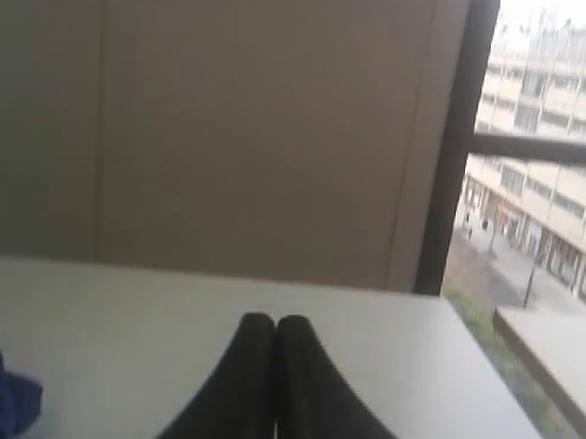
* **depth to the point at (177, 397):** 51 cm.
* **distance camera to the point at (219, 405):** 8 cm.
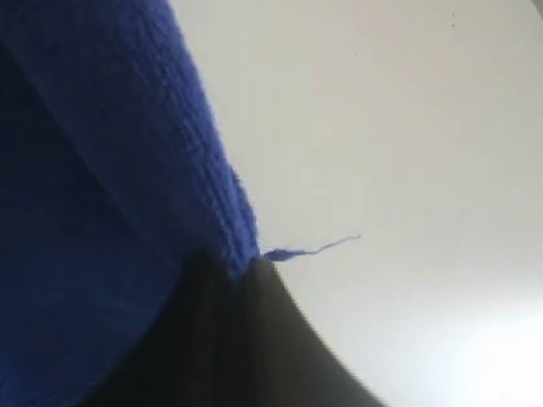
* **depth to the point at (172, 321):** 9 cm.
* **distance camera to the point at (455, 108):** 34 cm.
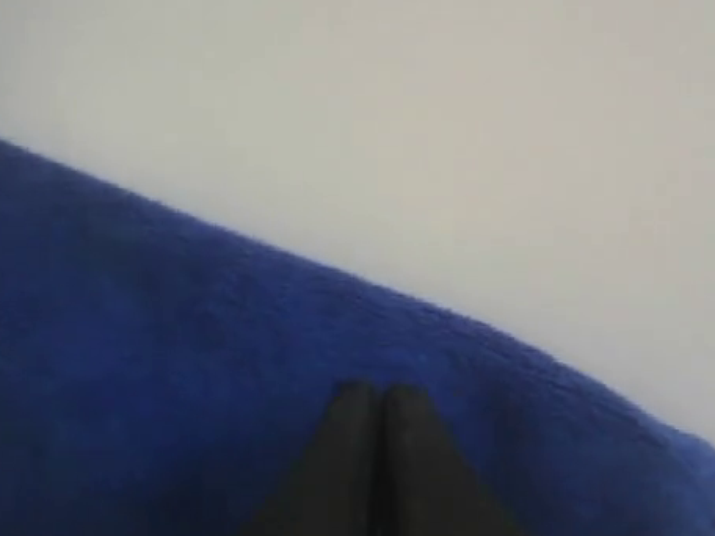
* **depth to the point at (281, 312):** 14 cm.
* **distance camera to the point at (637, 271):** 14 cm.
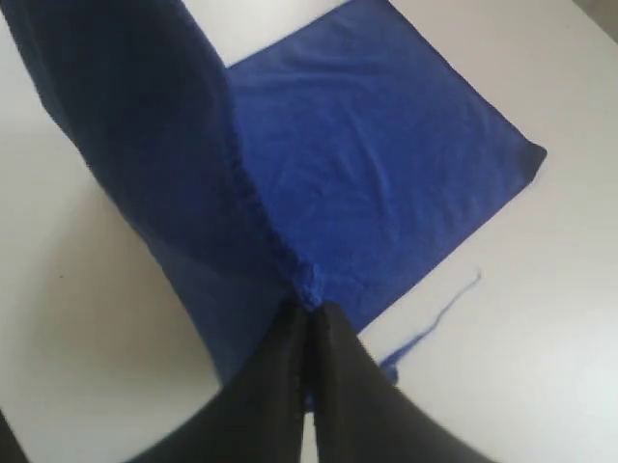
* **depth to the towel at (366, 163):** 48 cm.
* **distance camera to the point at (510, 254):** 47 cm.
